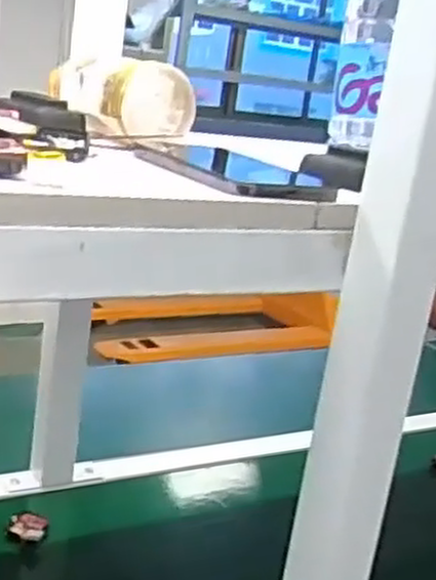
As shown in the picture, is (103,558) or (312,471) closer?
(312,471)

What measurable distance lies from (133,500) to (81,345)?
0.651ft

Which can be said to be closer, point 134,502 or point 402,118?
point 402,118

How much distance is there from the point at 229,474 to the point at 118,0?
0.584 m

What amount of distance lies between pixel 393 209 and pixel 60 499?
596mm

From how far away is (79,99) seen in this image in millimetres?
664

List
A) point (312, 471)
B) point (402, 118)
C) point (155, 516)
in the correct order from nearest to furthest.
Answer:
point (402, 118) → point (312, 471) → point (155, 516)

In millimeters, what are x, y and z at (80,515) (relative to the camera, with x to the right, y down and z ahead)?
(-158, 259, 916)

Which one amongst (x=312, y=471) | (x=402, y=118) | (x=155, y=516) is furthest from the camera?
(x=155, y=516)

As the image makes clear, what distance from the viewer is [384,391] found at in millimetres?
501

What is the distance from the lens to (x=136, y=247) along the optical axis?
0.432 m

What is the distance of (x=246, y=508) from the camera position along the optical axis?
0.879 metres

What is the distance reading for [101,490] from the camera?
92.0 cm

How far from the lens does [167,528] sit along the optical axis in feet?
2.999

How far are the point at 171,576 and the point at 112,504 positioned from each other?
105mm

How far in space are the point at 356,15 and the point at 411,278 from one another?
22.7 centimetres

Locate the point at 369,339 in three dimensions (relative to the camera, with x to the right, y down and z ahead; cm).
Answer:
(9.0, 3.0, 49.4)

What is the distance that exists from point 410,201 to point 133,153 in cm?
20.3

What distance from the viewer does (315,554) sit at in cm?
53.6

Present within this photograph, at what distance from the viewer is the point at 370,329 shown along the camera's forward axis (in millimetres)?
494

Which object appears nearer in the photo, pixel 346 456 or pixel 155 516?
pixel 346 456

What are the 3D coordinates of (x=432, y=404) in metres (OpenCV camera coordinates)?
(0.420, 0.227, 1.641)

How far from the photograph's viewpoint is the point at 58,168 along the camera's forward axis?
0.409 m
